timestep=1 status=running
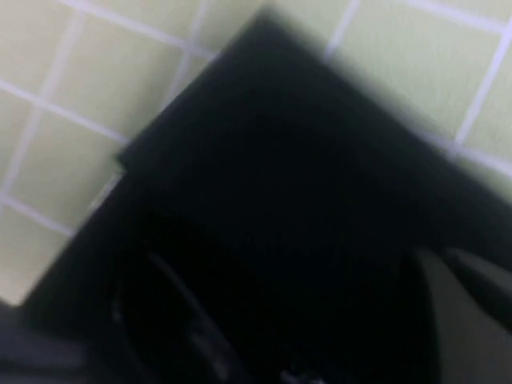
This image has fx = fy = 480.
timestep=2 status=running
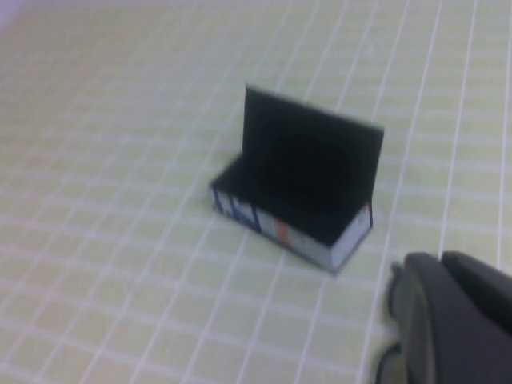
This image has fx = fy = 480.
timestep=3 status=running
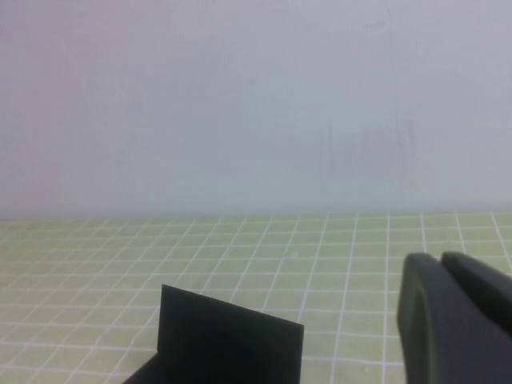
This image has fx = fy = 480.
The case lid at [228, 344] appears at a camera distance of 43.2 cm.
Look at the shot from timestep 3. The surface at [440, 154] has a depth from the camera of 68.9 cm.
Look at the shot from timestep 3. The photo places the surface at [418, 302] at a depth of 10.5 cm.
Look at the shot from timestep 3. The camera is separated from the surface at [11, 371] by 56.1 cm.
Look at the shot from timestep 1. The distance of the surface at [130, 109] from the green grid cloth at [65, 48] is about 4.2 cm.
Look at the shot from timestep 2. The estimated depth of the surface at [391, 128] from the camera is 55.7 cm.
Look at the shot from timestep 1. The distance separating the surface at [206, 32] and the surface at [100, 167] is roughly 6.9 cm.
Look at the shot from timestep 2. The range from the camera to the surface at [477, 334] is 7.8 cm.
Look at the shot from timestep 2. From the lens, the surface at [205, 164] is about 59.9 cm away.
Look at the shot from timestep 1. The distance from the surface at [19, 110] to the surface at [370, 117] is 14.8 cm.
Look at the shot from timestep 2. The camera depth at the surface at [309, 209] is 46.6 cm.
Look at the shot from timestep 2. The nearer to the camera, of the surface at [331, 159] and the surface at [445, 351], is the surface at [445, 351].
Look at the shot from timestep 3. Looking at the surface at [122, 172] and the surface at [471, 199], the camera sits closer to the surface at [471, 199].
